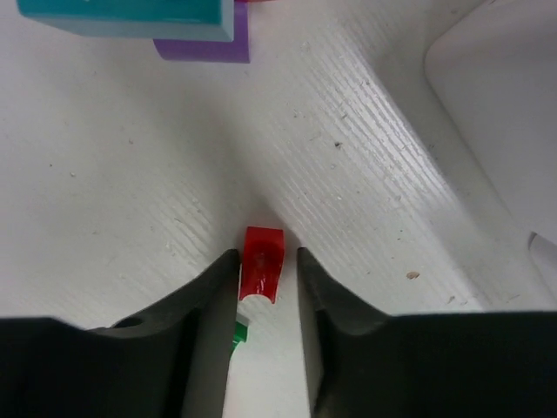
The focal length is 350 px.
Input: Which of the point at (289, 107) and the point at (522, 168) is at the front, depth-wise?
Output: the point at (522, 168)
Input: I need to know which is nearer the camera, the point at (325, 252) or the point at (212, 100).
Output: the point at (212, 100)
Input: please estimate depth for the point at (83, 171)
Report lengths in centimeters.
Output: approx. 13.8 centimeters
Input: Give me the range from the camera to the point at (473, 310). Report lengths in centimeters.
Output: approx. 16.5 centimeters
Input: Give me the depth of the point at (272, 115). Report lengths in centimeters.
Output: approx. 13.2 centimeters
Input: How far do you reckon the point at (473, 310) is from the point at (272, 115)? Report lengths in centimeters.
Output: approx. 13.3 centimeters
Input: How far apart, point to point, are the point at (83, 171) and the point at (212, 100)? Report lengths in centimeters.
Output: approx. 6.0 centimeters
